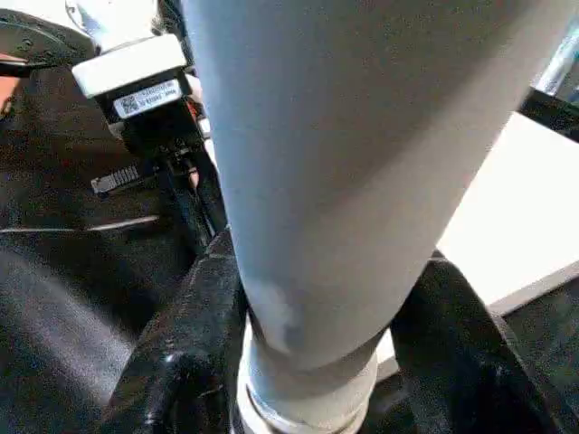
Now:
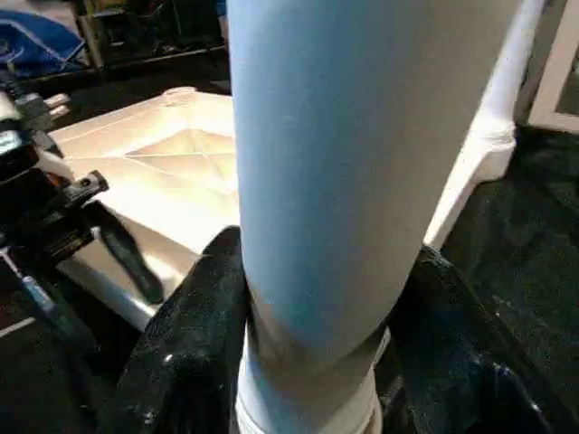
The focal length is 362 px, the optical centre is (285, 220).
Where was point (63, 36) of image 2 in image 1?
out of view
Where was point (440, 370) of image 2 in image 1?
on the gripper
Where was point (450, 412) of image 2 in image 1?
on the gripper
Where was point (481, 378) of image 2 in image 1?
on the gripper
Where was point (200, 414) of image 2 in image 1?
on the gripper
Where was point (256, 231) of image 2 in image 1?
moved
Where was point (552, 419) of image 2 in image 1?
on the gripper
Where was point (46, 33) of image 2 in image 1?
out of view
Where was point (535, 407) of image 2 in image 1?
on the gripper
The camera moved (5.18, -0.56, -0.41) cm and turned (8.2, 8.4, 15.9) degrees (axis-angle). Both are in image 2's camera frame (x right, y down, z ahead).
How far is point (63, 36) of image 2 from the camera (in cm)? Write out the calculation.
Same point in image 1: out of view, so can't triangulate
Estimated depth ≈ 95.9 cm
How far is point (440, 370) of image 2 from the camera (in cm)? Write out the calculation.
Same point in image 1: it moves with the camera, so can't triangulate
Estimated depth ≈ 7.1 cm
